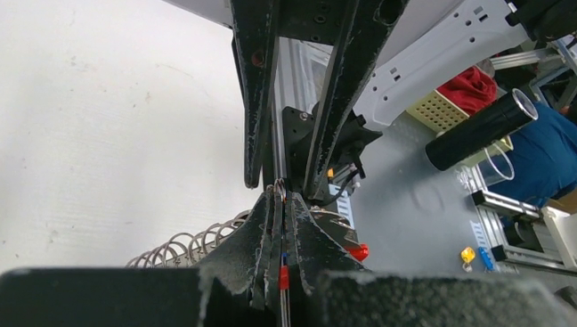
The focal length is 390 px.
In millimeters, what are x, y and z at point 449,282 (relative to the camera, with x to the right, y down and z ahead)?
(14, 10, 33)

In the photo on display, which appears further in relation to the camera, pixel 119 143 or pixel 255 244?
pixel 119 143

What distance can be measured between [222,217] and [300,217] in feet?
1.25

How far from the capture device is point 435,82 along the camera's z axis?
0.44 metres

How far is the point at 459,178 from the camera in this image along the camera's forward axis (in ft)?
2.83

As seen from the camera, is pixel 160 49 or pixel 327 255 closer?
pixel 327 255

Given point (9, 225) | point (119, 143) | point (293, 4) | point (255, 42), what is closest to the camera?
point (255, 42)

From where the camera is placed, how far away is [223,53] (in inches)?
24.68

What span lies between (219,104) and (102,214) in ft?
0.77

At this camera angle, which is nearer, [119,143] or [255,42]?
[255,42]

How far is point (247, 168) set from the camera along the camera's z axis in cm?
16.3

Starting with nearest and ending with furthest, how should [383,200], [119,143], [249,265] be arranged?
[249,265]
[119,143]
[383,200]

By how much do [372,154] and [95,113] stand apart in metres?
0.47

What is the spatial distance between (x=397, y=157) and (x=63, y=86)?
580 mm

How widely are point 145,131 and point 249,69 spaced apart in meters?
0.37

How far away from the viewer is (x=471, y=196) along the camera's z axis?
851 mm

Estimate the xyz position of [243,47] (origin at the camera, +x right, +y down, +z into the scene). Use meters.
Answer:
(-0.016, -0.042, 0.139)

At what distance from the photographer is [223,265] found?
7.8cm

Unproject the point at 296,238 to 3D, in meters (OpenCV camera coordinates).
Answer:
(0.002, 0.018, 0.096)

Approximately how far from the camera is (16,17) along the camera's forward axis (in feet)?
1.49

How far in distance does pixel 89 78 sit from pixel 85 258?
0.22 meters

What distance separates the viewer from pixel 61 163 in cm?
40.3

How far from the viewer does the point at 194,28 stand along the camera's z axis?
0.62 m
